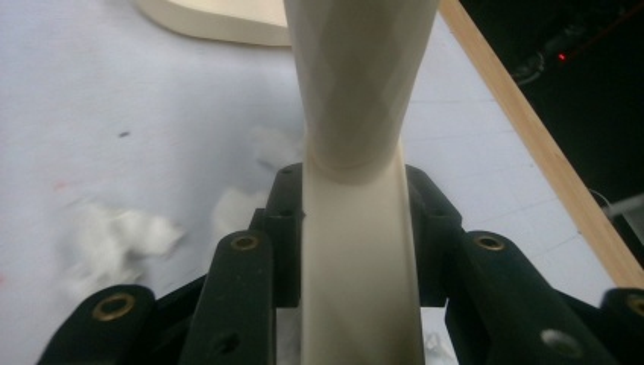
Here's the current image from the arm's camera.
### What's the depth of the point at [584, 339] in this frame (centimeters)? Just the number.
5

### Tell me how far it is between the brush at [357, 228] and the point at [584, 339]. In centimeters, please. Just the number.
5

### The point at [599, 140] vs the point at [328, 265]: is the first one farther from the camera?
Yep

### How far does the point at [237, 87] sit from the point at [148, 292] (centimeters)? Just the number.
13

